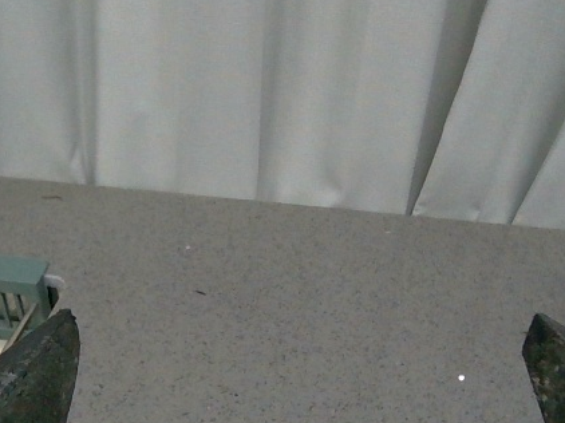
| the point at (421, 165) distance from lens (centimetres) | 64.4 |
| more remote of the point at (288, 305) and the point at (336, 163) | point at (336, 163) |
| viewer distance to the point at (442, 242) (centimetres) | 62.1 |
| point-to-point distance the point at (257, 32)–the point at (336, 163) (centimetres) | 17.7 |
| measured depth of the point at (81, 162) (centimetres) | 65.3 |
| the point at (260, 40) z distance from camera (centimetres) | 55.9 |
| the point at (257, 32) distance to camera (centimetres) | 55.5 |
